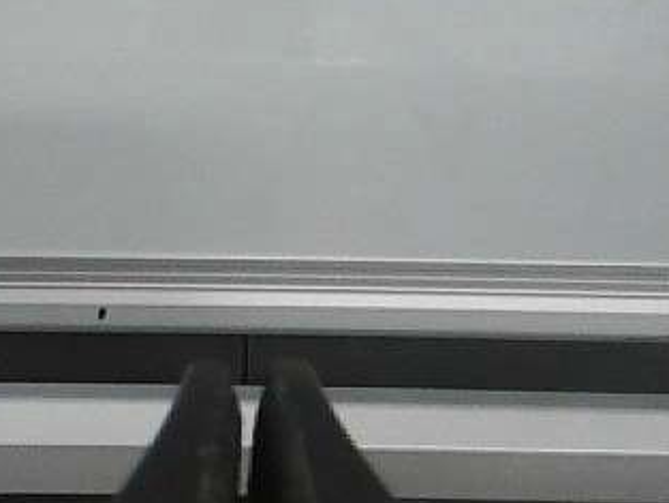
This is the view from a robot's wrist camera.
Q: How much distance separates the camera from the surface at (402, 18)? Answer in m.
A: 0.199 meters.
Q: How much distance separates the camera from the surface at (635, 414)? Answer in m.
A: 0.249 meters.
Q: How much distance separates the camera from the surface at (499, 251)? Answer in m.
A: 0.230 meters.
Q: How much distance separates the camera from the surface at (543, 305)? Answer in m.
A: 0.215 meters.
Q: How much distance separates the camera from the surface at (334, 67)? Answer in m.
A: 0.203 meters.
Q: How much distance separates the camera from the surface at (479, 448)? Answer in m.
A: 0.247 meters.
